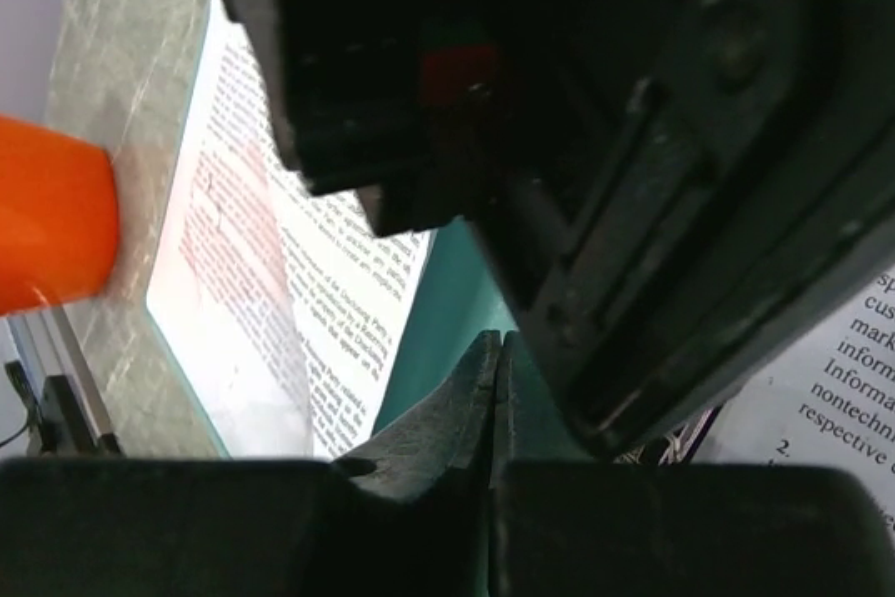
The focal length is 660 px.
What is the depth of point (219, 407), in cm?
28.0
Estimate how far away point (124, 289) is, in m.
0.363
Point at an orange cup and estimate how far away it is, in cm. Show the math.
Location: (49, 194)
Edges: (49, 130), (49, 304)
Apparent size = 304 - 130 = 174 px
Actual size ≈ 9.7 cm
Depth = focal length · actual size / apparent size = 660 · 9.7 / 174 = 36.8 cm
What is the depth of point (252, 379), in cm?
26.0
